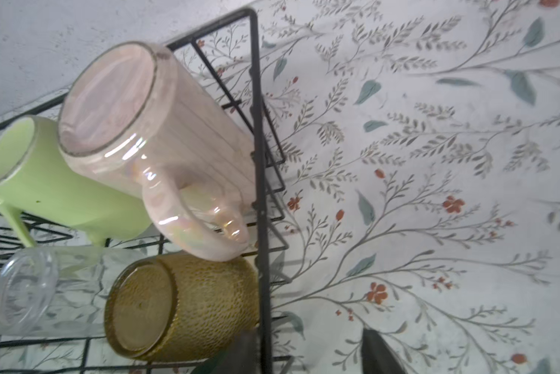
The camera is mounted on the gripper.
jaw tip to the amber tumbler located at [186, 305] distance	8.4 centimeters
